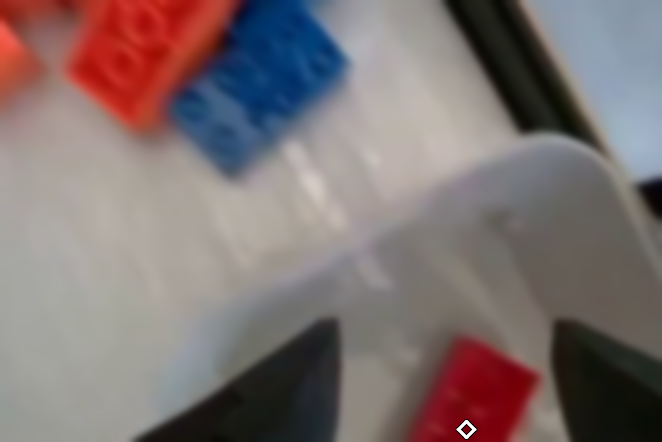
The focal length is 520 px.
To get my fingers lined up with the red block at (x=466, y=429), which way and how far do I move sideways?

1.9 cm right

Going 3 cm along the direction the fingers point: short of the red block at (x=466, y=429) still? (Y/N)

Y

